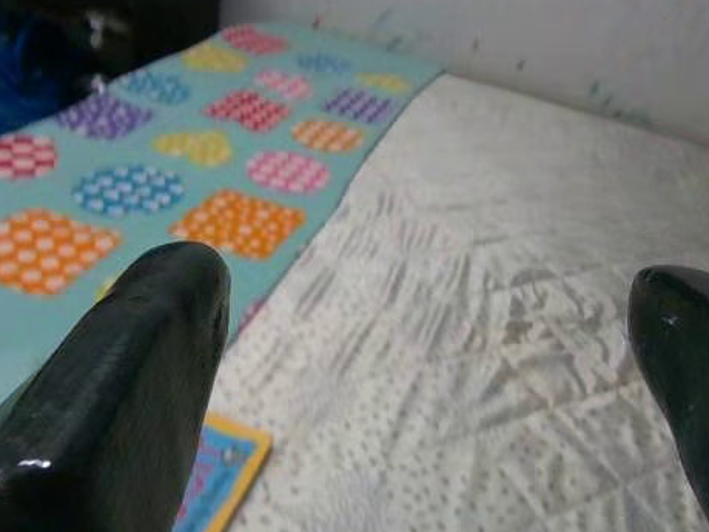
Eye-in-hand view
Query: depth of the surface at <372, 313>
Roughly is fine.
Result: Approx. 717 mm
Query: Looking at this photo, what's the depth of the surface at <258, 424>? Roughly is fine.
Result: Approx. 566 mm
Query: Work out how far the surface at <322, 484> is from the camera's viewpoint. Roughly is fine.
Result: Approx. 525 mm
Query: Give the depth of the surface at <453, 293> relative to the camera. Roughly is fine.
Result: Approx. 773 mm
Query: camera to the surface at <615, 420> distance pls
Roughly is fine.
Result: Approx. 635 mm
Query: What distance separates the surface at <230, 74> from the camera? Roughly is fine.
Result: Approx. 1229 mm
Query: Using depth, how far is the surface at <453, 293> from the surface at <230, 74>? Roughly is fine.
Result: Approx. 714 mm
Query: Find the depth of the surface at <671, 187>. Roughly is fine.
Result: Approx. 1179 mm
